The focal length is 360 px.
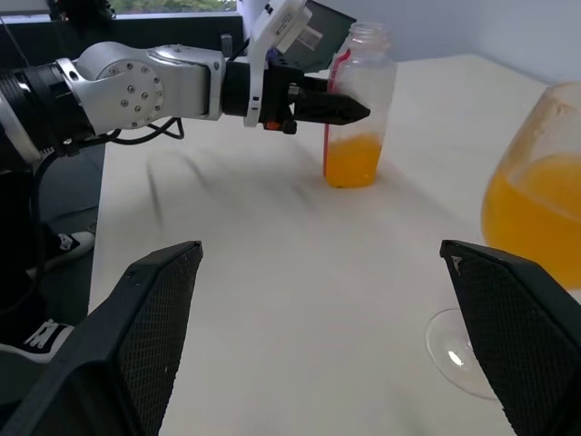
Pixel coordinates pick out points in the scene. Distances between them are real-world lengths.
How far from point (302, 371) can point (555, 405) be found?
0.184 m

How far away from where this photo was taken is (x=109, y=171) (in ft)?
1.330

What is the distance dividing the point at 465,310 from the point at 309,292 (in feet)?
0.630

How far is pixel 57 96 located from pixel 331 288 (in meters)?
0.252

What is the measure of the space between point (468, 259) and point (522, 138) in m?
0.104

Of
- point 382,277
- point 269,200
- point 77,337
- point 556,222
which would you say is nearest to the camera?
point 77,337

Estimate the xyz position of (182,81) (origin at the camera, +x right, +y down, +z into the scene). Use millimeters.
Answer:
(-85, -114, 298)

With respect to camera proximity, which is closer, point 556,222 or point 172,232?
point 556,222

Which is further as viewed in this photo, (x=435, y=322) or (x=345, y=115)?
(x=345, y=115)

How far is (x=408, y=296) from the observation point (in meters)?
0.277

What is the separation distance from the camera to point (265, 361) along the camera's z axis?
23.6 cm

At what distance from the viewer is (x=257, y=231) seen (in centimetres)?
33.4

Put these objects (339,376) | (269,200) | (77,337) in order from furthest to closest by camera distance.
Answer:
(269,200) → (339,376) → (77,337)

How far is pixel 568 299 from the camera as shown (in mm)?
67

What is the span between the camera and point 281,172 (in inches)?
16.09

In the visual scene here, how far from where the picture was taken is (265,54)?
28.4cm

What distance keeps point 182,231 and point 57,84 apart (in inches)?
5.89

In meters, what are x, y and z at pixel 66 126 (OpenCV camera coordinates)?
(-0.168, -0.070, 0.275)

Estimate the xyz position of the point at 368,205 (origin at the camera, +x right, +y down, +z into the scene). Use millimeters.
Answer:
(85, -12, 364)

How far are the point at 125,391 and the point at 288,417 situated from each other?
17.6 cm

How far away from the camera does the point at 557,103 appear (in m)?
0.143

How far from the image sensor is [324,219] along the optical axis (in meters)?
0.347

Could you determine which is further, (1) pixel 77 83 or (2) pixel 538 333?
(1) pixel 77 83
